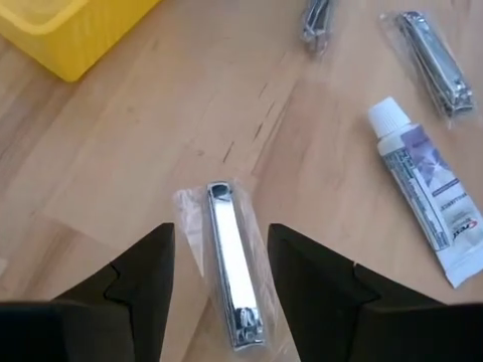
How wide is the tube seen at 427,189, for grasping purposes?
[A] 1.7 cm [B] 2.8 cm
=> B
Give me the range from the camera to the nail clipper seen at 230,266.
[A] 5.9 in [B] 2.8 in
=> A
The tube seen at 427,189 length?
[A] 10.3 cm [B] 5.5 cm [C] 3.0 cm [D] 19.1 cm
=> A
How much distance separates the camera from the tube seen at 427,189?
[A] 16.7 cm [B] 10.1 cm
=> A
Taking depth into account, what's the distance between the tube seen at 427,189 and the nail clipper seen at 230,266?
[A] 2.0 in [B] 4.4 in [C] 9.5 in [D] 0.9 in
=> B
